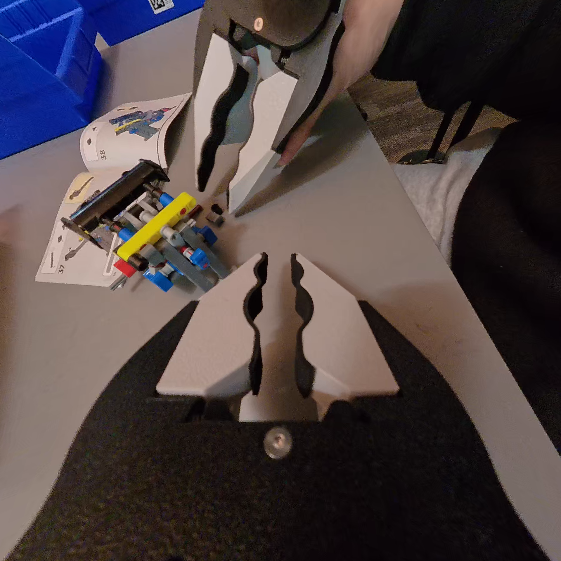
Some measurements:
In the depth comparison of the grey connector @ 214,218 and the point at 258,282, the closer one is the point at 258,282.
From where the picture was taken, the point at 236,261 is about 0.19 metres away.
From the viewpoint of this photo, the point at 272,330 is 0.16 metres away.
The distance from the camera to the point at 434,371 is 0.07 metres.
distance from the point at 378,401 to the grey connector @ 214,218 is roughly 0.19 metres
Between the point at 254,27 and the point at 411,372, the one more in the foreground is the point at 411,372.
The direct distance between the point at 258,282 and the point at 434,371 works out to 0.07 metres.
The scene depth at the point at 378,401 is 0.06 metres.
